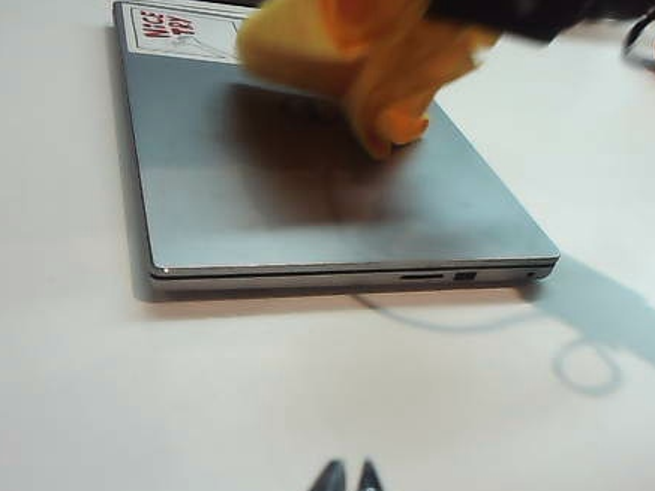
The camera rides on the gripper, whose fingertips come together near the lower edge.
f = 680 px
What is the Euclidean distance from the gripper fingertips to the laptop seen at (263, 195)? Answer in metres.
That's about 0.284 m.
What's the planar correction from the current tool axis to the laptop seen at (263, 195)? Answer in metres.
Move 0.076 m to the left and 0.088 m down.
